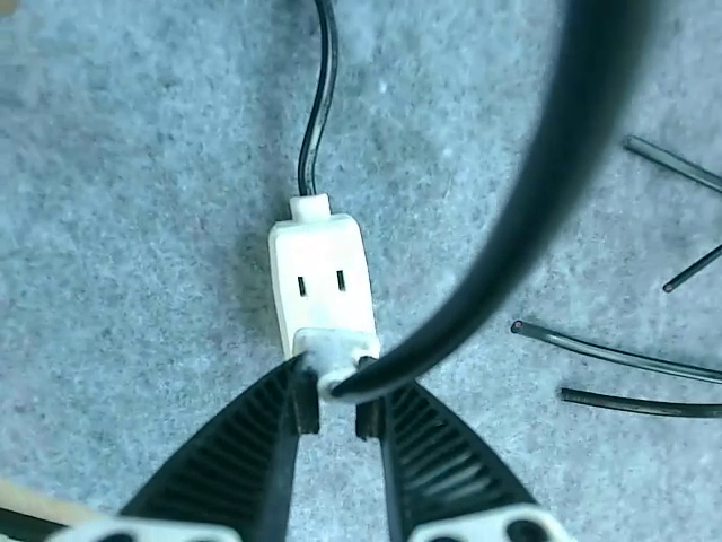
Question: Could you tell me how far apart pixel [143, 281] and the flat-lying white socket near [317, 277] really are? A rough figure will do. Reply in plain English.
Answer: Estimated: 6 cm.

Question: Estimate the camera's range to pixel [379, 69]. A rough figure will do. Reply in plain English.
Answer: It's about 16 cm away.

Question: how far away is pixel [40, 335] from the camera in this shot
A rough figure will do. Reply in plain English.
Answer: It's 16 cm away.

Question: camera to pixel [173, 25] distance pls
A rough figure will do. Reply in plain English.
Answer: 15 cm.

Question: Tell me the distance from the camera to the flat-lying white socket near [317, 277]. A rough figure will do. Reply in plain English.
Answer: That's 15 cm.

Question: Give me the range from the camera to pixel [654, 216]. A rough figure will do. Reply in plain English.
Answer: About 19 cm.

